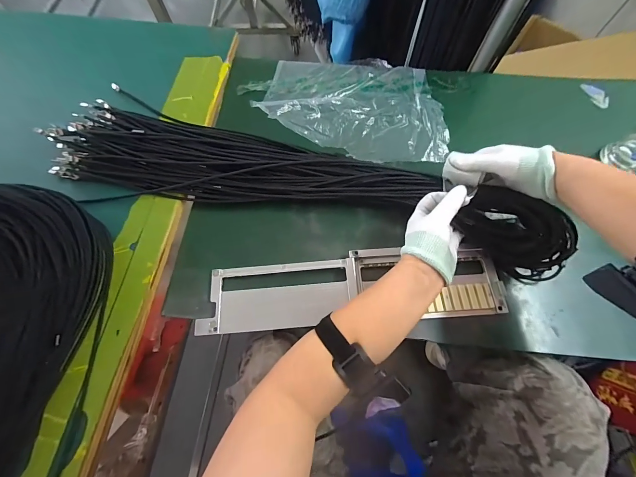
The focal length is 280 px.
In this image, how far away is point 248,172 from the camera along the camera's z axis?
45.1 cm

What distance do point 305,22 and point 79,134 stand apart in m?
1.043

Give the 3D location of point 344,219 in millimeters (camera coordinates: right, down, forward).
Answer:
(40, -29, 438)

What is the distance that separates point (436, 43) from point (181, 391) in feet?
3.182

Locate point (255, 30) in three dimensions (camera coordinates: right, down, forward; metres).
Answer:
(-0.341, -1.131, 1.545)

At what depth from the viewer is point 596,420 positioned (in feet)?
1.059

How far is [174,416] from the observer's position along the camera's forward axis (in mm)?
678

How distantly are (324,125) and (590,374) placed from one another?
0.837 meters

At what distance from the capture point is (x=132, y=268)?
1.300 ft

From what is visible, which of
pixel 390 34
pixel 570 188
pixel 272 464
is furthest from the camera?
pixel 390 34

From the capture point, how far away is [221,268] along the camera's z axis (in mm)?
413

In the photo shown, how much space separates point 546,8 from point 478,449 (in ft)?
7.546

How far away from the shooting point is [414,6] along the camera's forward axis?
0.617m

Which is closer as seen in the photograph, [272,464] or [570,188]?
[272,464]

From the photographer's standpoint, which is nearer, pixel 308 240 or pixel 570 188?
pixel 570 188

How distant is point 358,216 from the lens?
0.435 m

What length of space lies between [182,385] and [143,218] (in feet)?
1.589

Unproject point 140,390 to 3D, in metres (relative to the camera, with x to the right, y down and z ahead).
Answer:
(-0.403, 0.345, 0.648)

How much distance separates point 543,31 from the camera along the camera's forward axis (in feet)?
4.126

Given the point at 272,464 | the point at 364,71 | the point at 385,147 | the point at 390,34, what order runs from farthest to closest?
the point at 390,34, the point at 364,71, the point at 385,147, the point at 272,464

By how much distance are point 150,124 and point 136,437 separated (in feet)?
2.164

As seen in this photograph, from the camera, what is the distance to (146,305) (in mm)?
385

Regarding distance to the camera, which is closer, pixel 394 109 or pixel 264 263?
pixel 264 263
